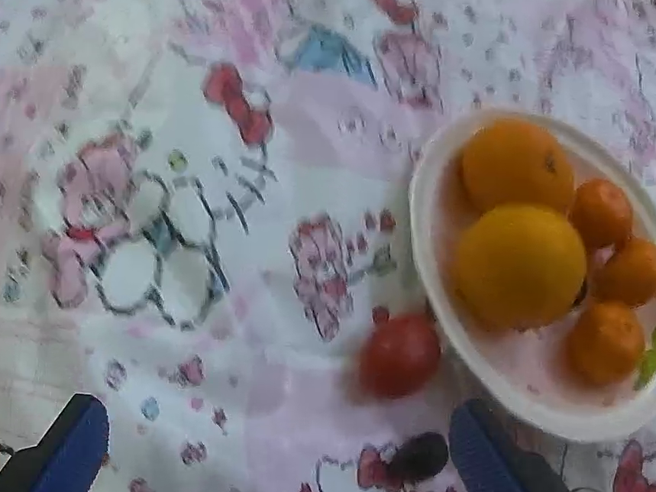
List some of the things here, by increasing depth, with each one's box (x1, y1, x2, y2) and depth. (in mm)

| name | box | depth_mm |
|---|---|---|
| orange fruit | [451, 204, 587, 331] | 174 |
| dark purple fruit | [386, 432, 449, 484] | 176 |
| red tomato | [359, 313, 441, 398] | 183 |
| orange fruit | [564, 302, 646, 387] | 187 |
| orange fruit | [460, 118, 574, 215] | 205 |
| orange fruit | [570, 179, 633, 251] | 219 |

